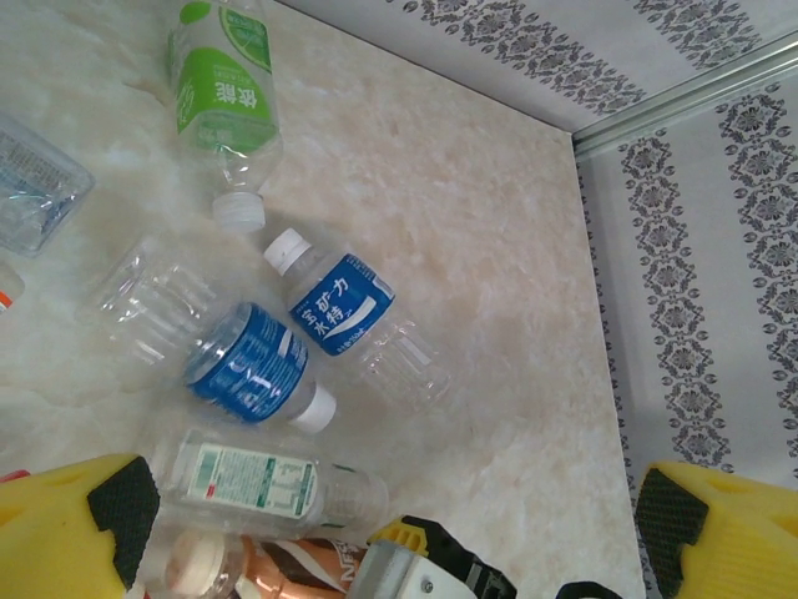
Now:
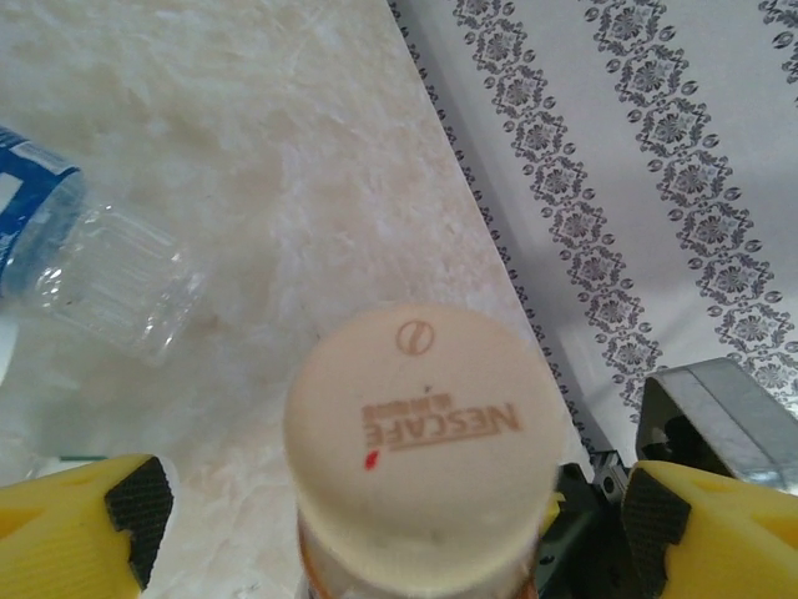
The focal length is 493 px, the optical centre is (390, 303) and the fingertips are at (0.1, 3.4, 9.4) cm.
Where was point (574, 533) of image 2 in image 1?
out of view
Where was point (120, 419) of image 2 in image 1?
[352, 445]
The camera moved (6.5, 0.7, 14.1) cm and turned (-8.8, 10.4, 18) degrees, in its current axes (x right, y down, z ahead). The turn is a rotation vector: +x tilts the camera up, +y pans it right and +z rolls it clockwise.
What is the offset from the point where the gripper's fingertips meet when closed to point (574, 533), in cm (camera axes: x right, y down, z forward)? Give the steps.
Same point in image 1: out of view, so can't triangulate
Depth by eye ~ 17.7 cm
Right of the camera ~ 6.7 cm
Down from the camera ~ 8.4 cm
Offset = (right, down, depth) - fingertips = (6.7, 8.4, 17.7) - (0.1, 3.4, 9.4) = (6.6, 5.0, 8.3) cm
Is that point where the fingertips would close? no
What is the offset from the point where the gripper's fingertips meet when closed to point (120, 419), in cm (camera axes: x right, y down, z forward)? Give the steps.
Same point in image 1: (352, 445)
Lens distortion: small
Without the rotation = (352, 445) rotated by (8.8, -10.4, -18) degrees = (298, 388)
Shift in x = 298 - 120 = 178 px
Pixels from centre = 298 - 390 = -92 px
Depth = (focal length * move right - pixels from centre * move ahead) / shift = (493 * 6.5 - (-92) * 14.1) / 178 = (3204.5 - (-1297.2)) / 178 = 4501.7 / 178 = 25.3 cm
Right of the camera ~ -14.1 cm
Down from the camera ~ 6.0 cm
Offset = (right, down, depth) - fingertips = (-14.1, 6.0, 25.3) - (0.1, 3.4, 9.4) = (-14.2, 2.6, 15.9) cm
Is that point where the fingertips would close? no
